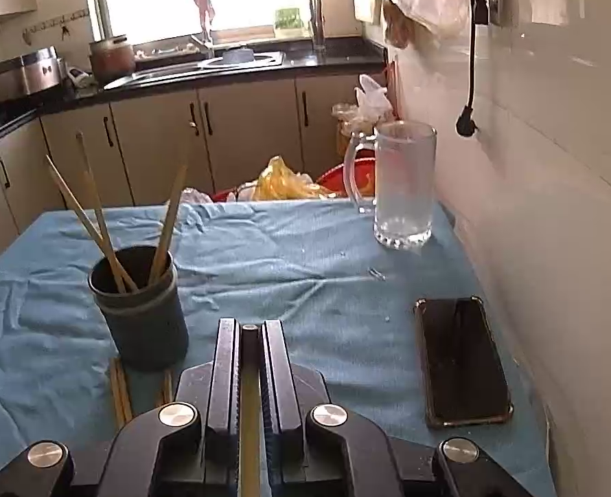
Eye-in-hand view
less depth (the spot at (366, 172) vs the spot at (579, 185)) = the spot at (579, 185)
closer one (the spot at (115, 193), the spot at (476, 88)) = the spot at (476, 88)
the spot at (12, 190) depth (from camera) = 132.3cm
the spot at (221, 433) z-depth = 7.4cm
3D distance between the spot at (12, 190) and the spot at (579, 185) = 170.5cm
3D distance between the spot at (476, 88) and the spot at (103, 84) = 166.6cm
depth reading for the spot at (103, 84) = 168.2cm
